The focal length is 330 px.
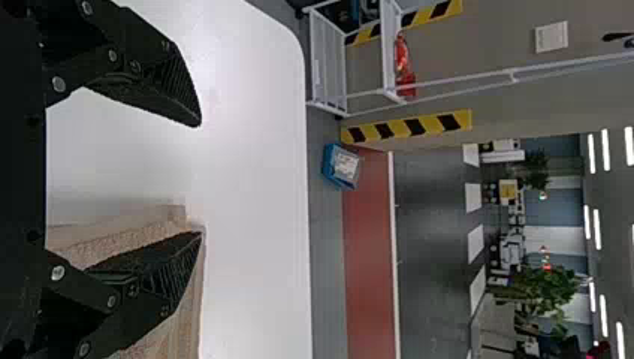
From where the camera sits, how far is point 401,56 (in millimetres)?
1671

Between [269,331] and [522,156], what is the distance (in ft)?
29.09

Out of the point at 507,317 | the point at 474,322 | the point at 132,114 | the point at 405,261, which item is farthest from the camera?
the point at 507,317

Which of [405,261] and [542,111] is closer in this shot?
[542,111]

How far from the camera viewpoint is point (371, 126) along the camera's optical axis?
200.4 cm

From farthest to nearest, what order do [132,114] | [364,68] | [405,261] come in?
[405,261], [364,68], [132,114]

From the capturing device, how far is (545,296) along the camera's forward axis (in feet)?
23.51

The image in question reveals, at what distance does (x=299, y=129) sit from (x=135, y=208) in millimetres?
231

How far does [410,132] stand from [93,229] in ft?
6.04

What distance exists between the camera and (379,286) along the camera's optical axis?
2637 mm

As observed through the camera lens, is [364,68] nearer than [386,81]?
No

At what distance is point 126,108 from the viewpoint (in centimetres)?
26.0

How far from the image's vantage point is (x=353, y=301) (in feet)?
7.47

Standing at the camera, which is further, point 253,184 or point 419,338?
point 419,338

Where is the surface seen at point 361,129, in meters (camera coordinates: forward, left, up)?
(2.050, -0.278, 0.308)

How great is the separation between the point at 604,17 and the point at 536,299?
7667 millimetres

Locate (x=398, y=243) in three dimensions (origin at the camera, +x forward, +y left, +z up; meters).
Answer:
(3.053, -0.767, -0.612)

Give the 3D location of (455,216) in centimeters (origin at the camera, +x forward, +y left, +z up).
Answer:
(511.2, -218.7, -60.2)

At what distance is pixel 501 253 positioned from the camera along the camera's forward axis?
8.07 meters

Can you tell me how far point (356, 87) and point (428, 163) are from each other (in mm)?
2274

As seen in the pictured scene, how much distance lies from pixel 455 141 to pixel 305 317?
2.09m

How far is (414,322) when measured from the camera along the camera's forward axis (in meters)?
3.32

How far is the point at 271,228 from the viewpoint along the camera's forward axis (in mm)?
381
